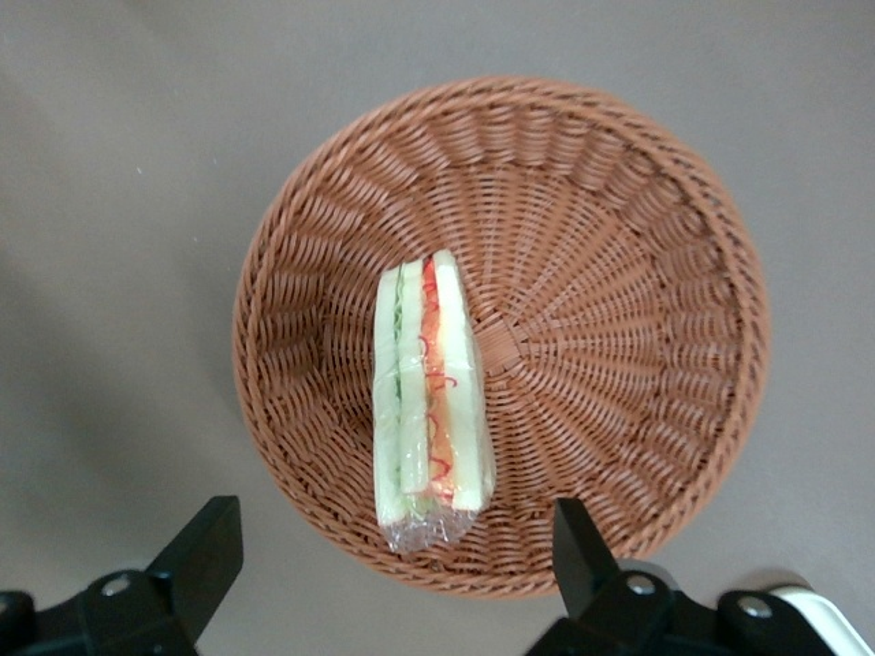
1. What is the remaining forward travel for the fingers to reach the sandwich at pixel (431, 398), in centimeters? Number only.
9.2
2. Where do I need to move, side to side and up and down, to be pointing at the sandwich at pixel (431, 398), in centimeters?
right by 0.8 and up by 0.7
